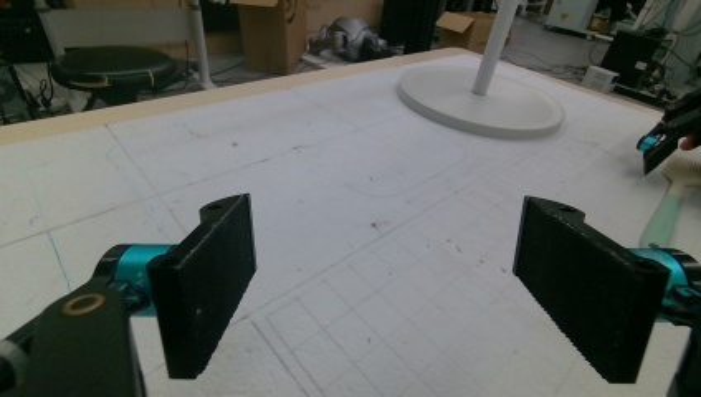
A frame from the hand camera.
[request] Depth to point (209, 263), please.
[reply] 8 cm
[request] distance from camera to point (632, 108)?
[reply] 52 cm
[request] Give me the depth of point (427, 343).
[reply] 18 cm
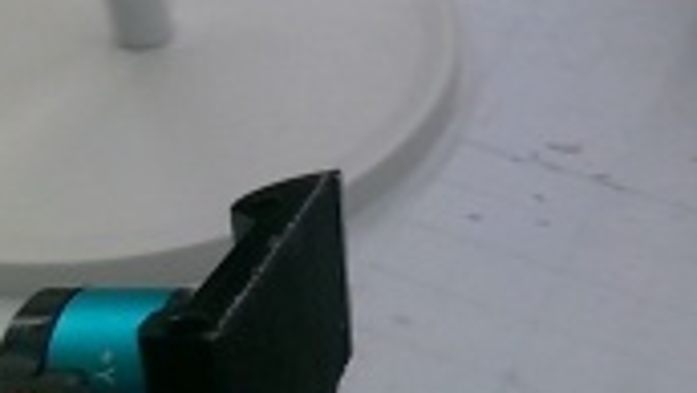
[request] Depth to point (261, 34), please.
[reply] 32 cm
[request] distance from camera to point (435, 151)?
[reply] 28 cm
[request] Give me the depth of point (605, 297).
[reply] 23 cm
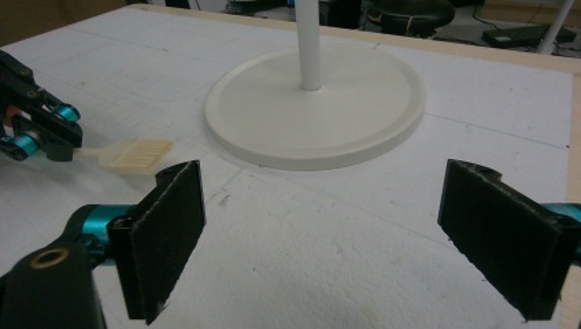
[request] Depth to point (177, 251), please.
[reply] 8 cm
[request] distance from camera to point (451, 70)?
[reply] 31 cm
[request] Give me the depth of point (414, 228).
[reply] 17 cm
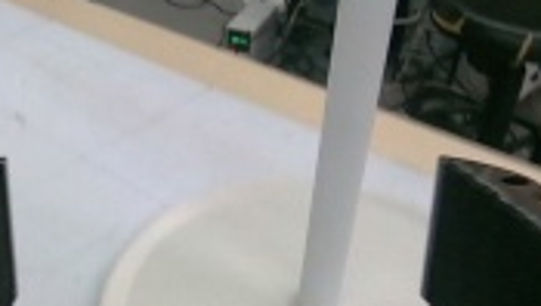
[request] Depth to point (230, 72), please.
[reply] 55 cm
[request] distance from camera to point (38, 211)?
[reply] 38 cm
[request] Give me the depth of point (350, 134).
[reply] 27 cm
